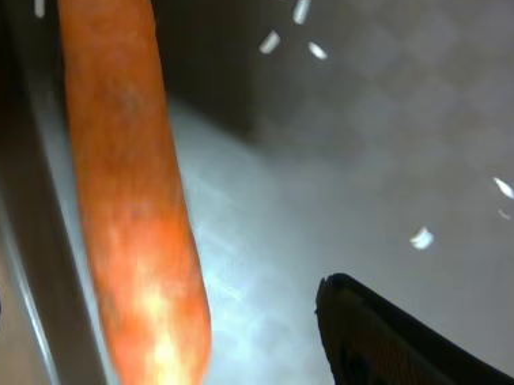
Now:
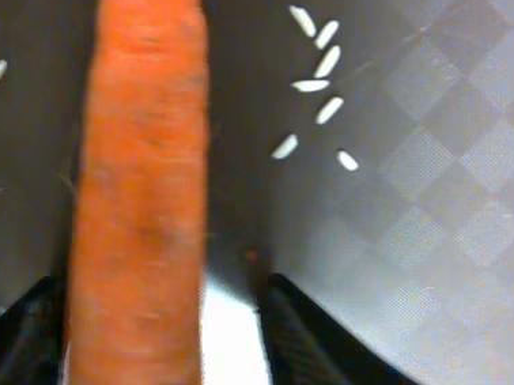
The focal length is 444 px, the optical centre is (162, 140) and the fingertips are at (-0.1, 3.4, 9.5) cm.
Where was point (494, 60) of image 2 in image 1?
out of view
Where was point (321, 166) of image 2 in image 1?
[297, 57]
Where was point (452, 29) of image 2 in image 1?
out of view
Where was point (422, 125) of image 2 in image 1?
[374, 19]
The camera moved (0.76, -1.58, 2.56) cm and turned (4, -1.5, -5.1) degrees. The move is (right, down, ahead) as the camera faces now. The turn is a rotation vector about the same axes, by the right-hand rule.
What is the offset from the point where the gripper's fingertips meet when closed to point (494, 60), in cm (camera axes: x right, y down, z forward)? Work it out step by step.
In image 1: out of view, so can't triangulate
Depth by eye ≈ 8.6 cm
Right of the camera = (x - centre x) × depth / focal length = (494 - 162) × 8.6 / 444 = 6.4 cm
Down from the camera = (y - centre y) × depth / focal length = (60 - 140) × 8.6 / 444 = -1.5 cm
Offset = (right, down, depth) - fingertips = (6.4, -1.5, 8.6) - (-0.1, 3.4, 9.5) = (6.5, -4.9, -0.9) cm
Would the fingertips close on that exact spot? no
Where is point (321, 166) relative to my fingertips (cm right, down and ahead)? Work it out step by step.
In image 1: (297, 57)
Lens distortion: small
Without the rotation = (297, 57) rotated by (-4, 1.5, 5.1) degrees = (314, 101)
Shift in y = 101 - 166 = -65 px
Pixels from centre = 101 - 140 = -39 px
Depth = (focal length × move down - pixels from centre × move ahead) / shift = (444 × (-1.58) - (-39) × 2.56) / (-65) = (-701.52 - (-99.84)) / (-65) = -601.68 / (-65) = 9.3 cm
Right of the camera = (x - centre x) × depth / focal length = (321 - 162) × 9.3 / 444 = 3.3 cm
Down from the camera = (y - centre y) × depth / focal length = (166 - 140) × 9.3 / 444 = 0.5 cm
Offset = (right, down, depth) - fingertips = (3.3, 0.5, 9.3) - (-0.1, 3.4, 9.5) = (3.4, -2.9, -0.2) cm
Would the fingertips close on that exact spot? no
